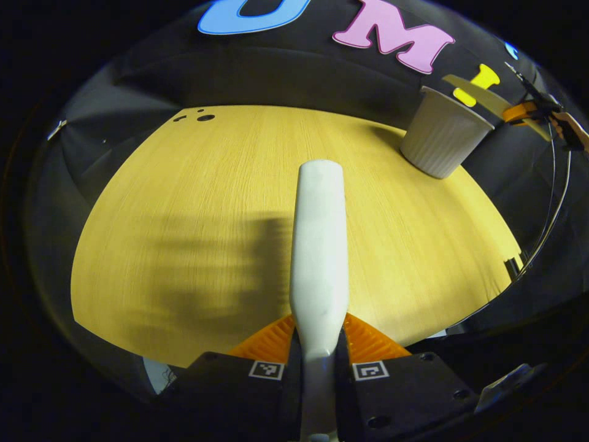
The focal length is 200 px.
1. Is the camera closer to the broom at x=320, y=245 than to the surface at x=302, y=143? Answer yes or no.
yes
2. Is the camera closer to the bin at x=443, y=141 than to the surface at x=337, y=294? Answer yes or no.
no
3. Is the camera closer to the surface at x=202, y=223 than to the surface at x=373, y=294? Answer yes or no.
no
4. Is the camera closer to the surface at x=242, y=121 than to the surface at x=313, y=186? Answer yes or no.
no
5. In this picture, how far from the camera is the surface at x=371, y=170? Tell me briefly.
Close to 38.8 cm.
